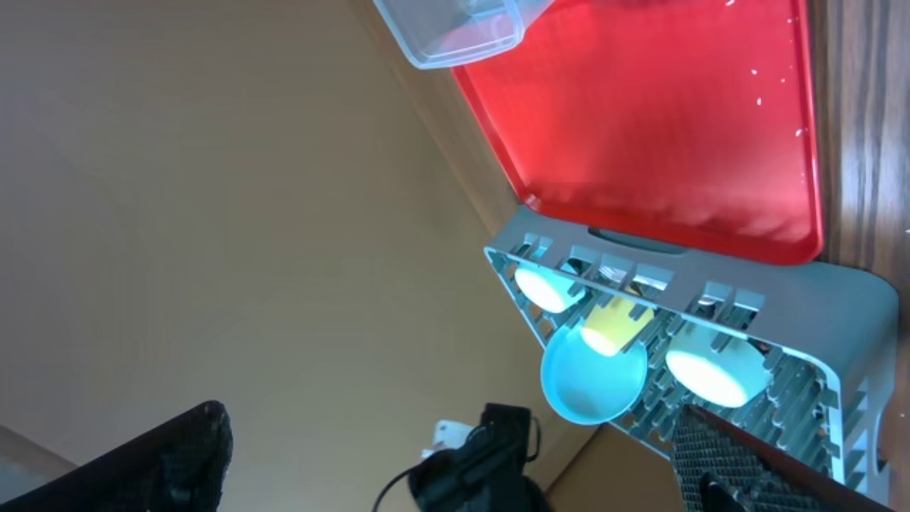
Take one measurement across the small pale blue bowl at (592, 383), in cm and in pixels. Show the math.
Physical size ≈ 16.5 cm
Opposite edges: (542, 368), (641, 391)
Apparent size = √((641 - 542)² + (391 - 368)²) = 102 px
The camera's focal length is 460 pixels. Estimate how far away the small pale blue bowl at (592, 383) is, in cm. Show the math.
Distance = focal length · physical size / apparent size = 460 · 16.5 / 102 = 74.4 cm
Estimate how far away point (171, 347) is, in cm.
66.6
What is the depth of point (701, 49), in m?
0.371
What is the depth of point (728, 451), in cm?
7.7
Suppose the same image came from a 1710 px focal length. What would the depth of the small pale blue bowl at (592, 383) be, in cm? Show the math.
Distance = focal length · physical size / apparent size = 1710 · 16.5 / 102 = 276.6 cm
